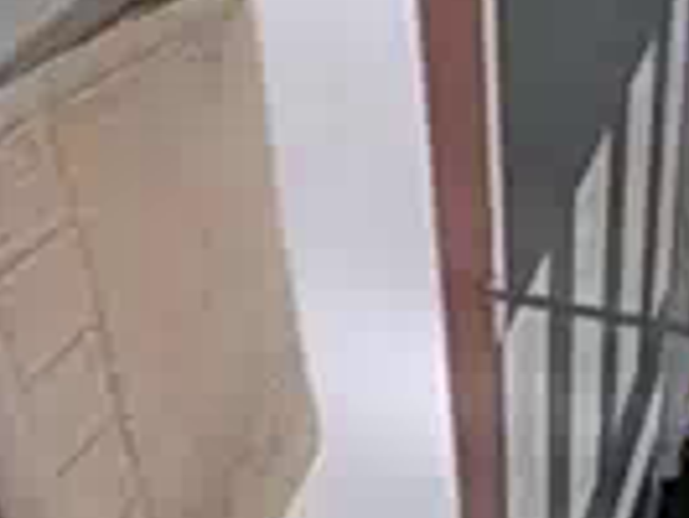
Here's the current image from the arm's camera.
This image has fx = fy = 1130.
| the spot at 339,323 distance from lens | 51.8 cm. |
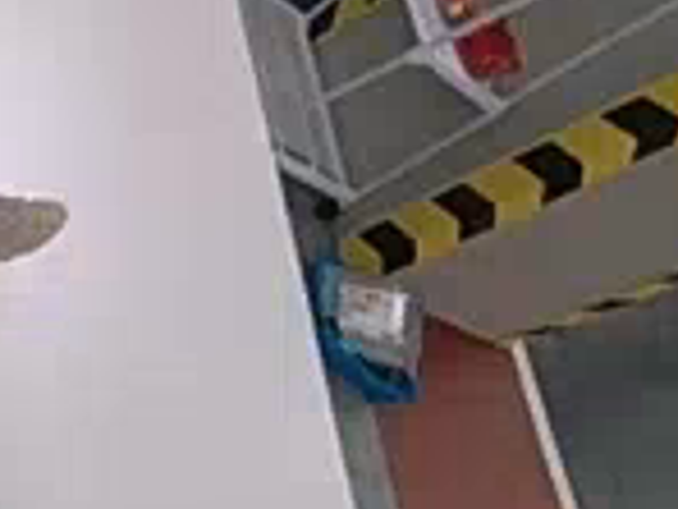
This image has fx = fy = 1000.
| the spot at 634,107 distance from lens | 205.3 cm. |
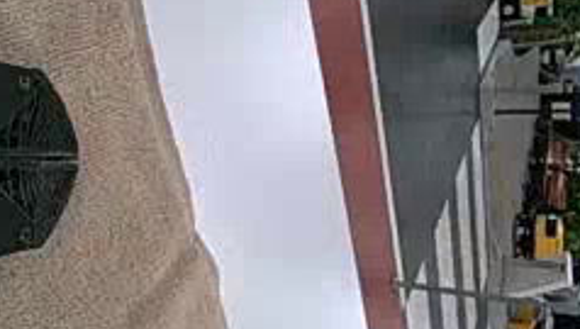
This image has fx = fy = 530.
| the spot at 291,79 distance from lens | 39.9 cm. |
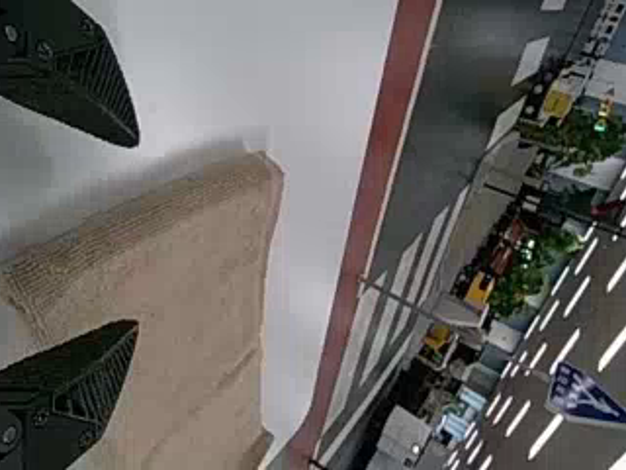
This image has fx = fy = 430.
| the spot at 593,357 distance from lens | 677.8 cm. |
